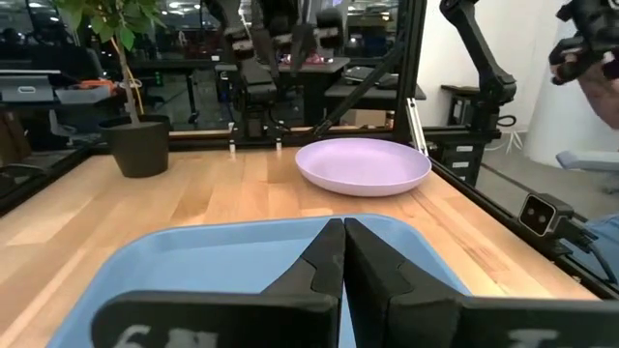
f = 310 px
Query: What's the distance from my viewpoint to pixel x=259, y=194? Roughly is fine.
Result: Approx. 54 cm
Query: I want to know how far pixel x=494, y=21 is from the camera. Roughly is fine.
Result: Approx. 292 cm
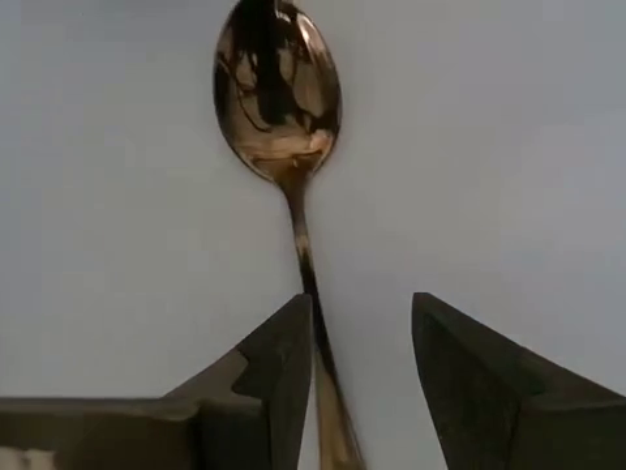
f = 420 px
Query: What's the distance from my viewpoint to pixel x=65, y=243? Roughly is fine.
Result: Approx. 11 cm
Query: I want to know how far pixel x=341, y=349 is from the camera. Roughly is fine.
Result: Approx. 12 cm
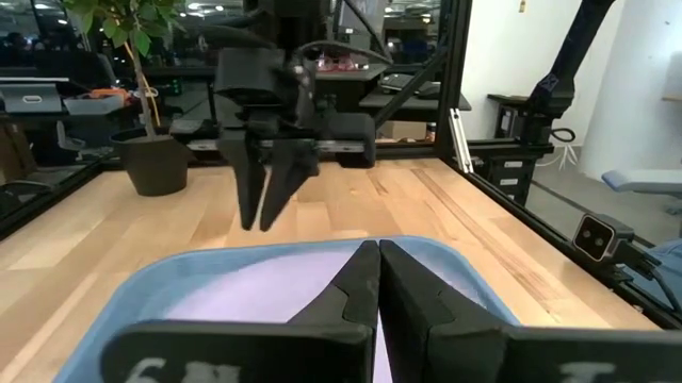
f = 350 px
Query: What's the distance from my viewpoint to pixel x=187, y=70? Roughly is fine.
Result: Approx. 335 cm
Query: I want to know how far pixel x=523, y=15 is from the camera. Roughly is fine.
Result: Approx. 299 cm
